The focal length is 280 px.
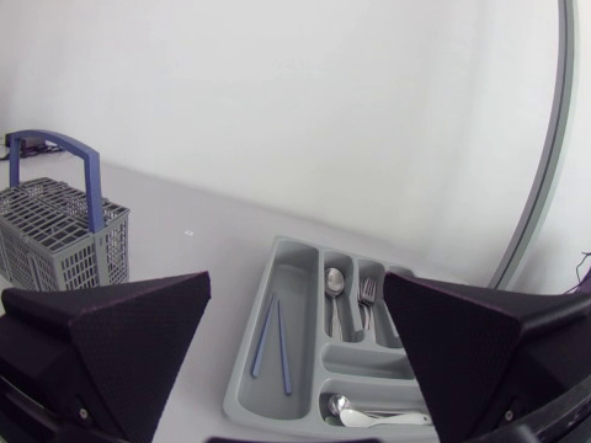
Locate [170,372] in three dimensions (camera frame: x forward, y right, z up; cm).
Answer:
(7.4, -4.0, -4.9)

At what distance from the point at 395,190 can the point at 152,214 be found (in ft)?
2.139

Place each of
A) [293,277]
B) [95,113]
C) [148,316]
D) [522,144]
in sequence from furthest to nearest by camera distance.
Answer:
[95,113] > [522,144] > [293,277] > [148,316]

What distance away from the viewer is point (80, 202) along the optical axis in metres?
0.300

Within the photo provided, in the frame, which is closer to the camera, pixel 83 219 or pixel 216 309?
pixel 83 219

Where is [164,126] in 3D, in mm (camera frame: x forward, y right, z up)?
(770, -411, 293)

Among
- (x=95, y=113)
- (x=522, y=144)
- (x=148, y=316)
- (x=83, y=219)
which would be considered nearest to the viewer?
(x=148, y=316)

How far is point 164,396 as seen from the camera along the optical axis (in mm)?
68

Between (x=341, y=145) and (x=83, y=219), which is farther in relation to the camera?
(x=341, y=145)

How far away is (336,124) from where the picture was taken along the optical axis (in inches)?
28.51

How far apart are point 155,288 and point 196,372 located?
10.36 inches

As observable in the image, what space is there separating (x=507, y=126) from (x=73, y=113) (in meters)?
1.548

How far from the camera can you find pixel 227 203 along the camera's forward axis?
776 mm

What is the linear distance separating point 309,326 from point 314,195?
1.608 feet

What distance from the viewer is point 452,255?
2.699 ft

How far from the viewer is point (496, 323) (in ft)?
0.156

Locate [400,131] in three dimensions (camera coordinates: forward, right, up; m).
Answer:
(0.709, 0.292, 0.249)

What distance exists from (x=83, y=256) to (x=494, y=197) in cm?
100.8

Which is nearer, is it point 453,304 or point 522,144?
point 453,304

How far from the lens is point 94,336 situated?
43mm

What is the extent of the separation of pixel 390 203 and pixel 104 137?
997 mm

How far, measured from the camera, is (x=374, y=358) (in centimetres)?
31.4

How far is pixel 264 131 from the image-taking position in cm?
75.0
